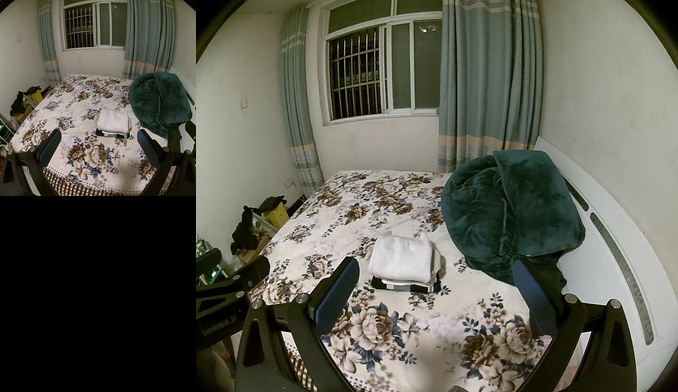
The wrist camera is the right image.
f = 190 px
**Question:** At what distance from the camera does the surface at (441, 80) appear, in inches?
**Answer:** Around 48.2 inches

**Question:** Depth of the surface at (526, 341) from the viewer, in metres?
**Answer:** Around 0.489 metres

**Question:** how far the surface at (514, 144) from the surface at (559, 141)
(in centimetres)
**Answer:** Around 45.6 centimetres

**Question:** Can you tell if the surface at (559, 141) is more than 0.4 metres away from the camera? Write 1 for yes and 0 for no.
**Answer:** 1

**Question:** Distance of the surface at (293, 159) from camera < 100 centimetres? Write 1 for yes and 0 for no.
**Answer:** 0

